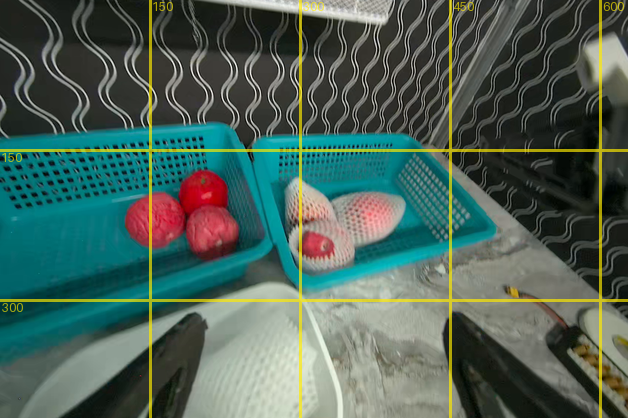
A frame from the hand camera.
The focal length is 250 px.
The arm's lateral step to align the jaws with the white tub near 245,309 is 94mm left.
